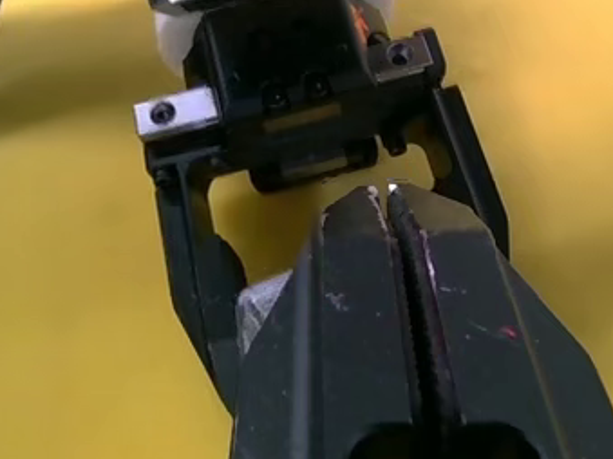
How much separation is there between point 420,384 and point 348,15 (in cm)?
12.5

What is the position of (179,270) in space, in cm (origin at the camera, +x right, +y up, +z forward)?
(-3.2, -1.0, 18.1)

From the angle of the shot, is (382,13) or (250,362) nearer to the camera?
(250,362)

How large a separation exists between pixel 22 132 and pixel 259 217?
4.63 inches

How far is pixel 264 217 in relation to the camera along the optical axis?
22.4 centimetres

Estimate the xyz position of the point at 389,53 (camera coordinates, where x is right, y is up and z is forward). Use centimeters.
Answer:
(2.1, 4.5, 17.7)

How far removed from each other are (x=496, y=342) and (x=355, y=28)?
12.3 cm

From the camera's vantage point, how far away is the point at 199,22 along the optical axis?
0.180m

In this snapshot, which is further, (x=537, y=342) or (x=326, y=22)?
(x=326, y=22)

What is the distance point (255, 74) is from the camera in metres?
0.170

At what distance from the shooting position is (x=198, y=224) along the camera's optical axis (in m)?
0.184

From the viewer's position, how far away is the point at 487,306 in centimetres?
6.8

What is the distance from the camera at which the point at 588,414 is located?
0.208ft

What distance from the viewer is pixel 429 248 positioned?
74 mm

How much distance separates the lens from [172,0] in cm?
12.8

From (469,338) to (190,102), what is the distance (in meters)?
0.129

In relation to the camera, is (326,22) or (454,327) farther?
(326,22)

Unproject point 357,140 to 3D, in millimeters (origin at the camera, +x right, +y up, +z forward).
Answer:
(14, 24, 189)

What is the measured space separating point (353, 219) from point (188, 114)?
0.105 metres

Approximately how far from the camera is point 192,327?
6.96 inches
